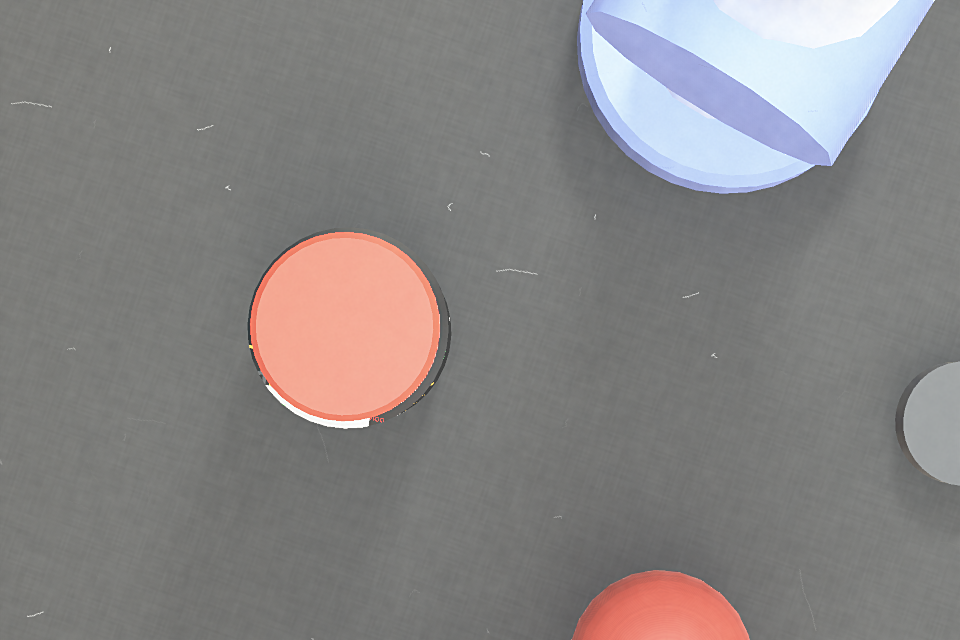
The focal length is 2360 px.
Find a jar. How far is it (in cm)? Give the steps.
Location: (349, 328)
Edge pixels: (256, 366), (440, 288)
Span in pixels = √((440 − 256)² + (366 − 288)²) = 200 px
Actual span ≈ 6.7 cm
Depth = focal length × actual span ÷ span in pixels = 2360 × 6.7 ÷ 200 = 79.1 cm
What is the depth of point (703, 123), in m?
0.83
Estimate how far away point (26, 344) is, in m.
0.86
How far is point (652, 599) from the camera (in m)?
0.81
